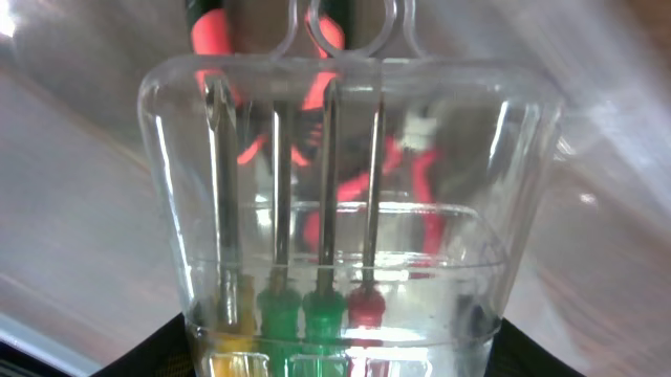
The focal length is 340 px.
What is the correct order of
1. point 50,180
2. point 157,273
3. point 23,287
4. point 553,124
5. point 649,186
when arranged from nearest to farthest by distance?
point 553,124 < point 649,186 < point 50,180 < point 157,273 < point 23,287

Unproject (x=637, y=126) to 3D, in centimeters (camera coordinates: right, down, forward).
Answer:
(13.8, -2.8, 15.2)

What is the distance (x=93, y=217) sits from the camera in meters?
0.22

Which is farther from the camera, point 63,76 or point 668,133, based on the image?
point 63,76

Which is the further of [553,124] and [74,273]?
[74,273]

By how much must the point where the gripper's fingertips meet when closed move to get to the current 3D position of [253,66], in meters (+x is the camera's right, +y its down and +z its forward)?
(-0.034, -0.087, 0.051)

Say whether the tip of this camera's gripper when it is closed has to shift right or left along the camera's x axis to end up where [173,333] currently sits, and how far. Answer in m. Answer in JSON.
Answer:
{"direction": "left", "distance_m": 0.033}

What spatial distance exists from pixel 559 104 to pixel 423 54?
0.197 feet

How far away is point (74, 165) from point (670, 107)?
308 millimetres

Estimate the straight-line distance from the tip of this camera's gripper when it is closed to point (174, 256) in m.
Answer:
0.17

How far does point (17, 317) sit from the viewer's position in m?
0.29

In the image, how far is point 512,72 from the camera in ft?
0.44

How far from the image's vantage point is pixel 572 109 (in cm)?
15.2

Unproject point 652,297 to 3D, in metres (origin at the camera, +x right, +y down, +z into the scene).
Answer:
(0.188, 0.065, 0.198)

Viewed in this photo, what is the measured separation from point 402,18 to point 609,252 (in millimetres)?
170

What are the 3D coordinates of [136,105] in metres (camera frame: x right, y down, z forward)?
(-0.102, -0.043, 0.177)

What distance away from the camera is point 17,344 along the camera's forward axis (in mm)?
309

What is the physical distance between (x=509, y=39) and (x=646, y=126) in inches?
3.00

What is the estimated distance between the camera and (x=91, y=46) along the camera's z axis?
0.542 feet

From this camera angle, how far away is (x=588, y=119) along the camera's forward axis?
6.03 inches

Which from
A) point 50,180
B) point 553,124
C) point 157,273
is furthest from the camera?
point 157,273

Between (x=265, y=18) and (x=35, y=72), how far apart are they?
0.424ft

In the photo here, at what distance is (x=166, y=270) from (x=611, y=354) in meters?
0.31

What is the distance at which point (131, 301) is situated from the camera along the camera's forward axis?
0.856 ft

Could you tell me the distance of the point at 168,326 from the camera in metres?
0.07

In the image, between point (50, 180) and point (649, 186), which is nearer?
point (649, 186)

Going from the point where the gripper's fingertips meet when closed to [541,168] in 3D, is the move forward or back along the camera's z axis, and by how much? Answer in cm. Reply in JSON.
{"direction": "forward", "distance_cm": 6.2}
